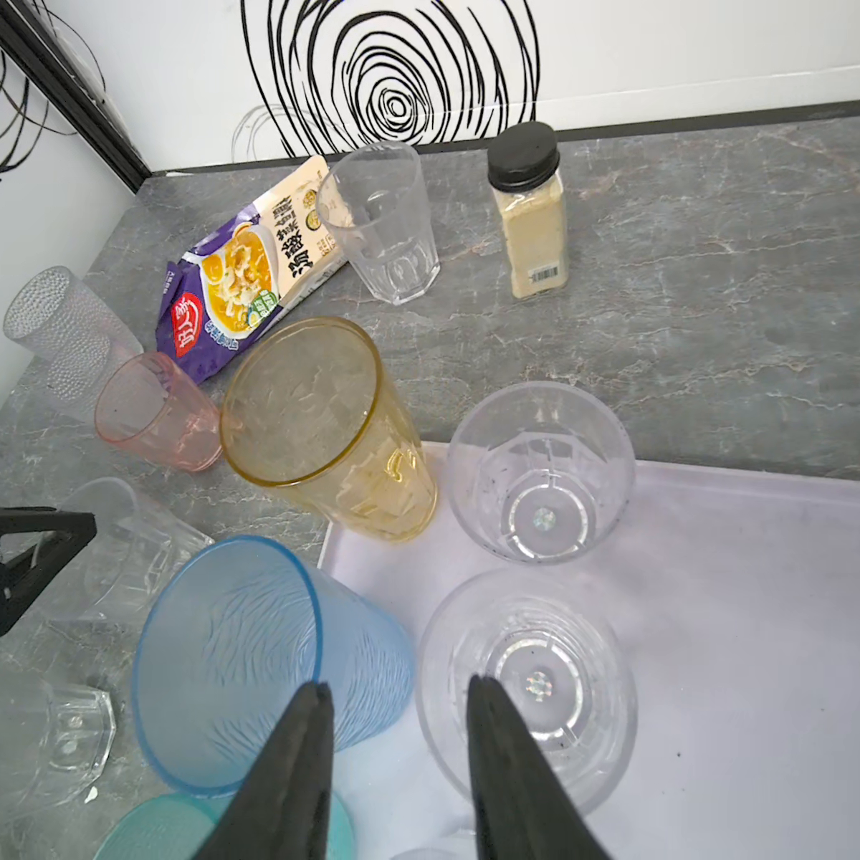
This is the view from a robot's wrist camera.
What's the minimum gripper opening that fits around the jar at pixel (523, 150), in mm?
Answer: That'd be about 38 mm.
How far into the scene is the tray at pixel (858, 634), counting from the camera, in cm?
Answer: Close to 22.5 cm.
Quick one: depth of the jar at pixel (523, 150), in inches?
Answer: The camera is 11.3 in from the jar at pixel (523, 150).
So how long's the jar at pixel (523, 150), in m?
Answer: I'd say 0.105 m.
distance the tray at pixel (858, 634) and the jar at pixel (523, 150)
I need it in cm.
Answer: About 28.8 cm, straight-line.
